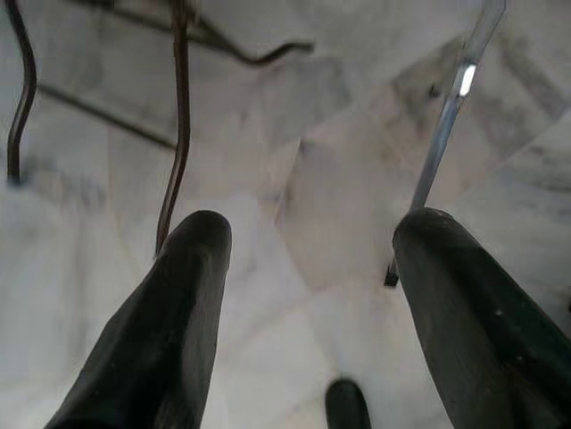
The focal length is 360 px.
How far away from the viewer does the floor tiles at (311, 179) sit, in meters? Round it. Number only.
0.75
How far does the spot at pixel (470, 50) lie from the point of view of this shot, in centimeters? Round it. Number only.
41
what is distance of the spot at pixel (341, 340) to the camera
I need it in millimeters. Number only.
641
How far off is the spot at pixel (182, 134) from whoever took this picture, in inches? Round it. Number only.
24
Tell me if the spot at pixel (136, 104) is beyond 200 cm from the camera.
No.
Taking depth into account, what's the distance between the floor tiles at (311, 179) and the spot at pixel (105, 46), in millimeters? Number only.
626
